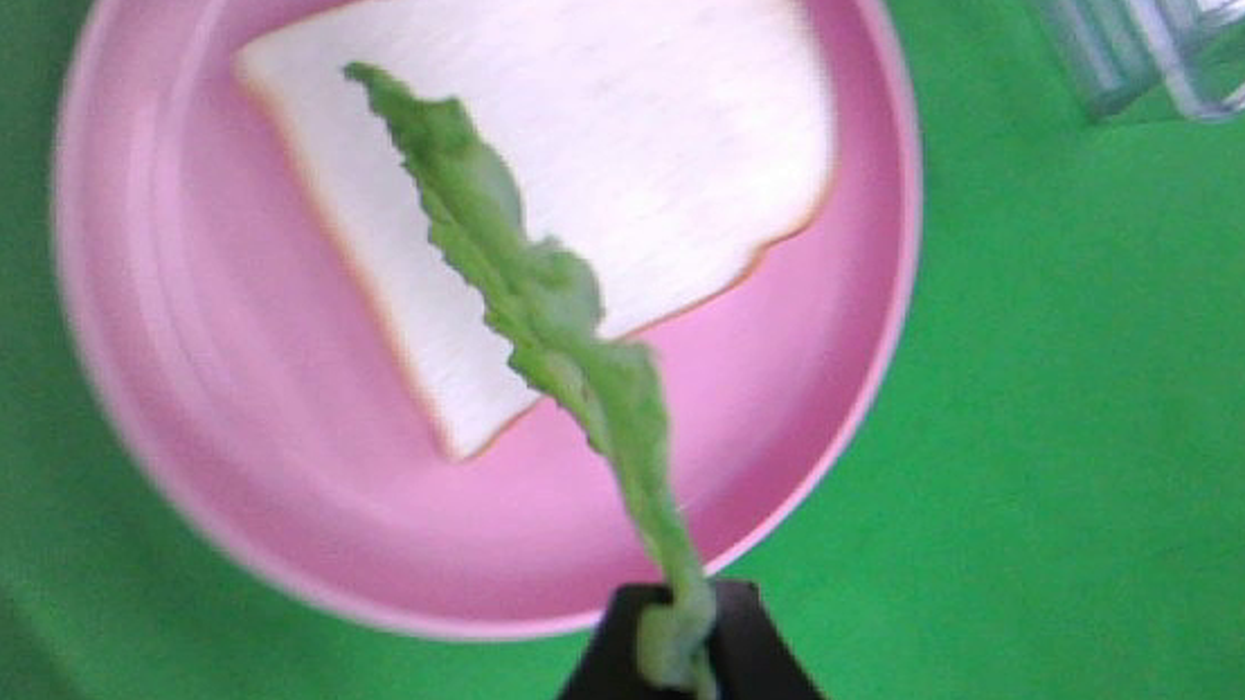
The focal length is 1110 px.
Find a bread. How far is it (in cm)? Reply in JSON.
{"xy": [615, 106], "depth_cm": 27.6}
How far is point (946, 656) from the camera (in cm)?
34.8
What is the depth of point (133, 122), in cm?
26.0
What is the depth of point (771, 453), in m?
0.300
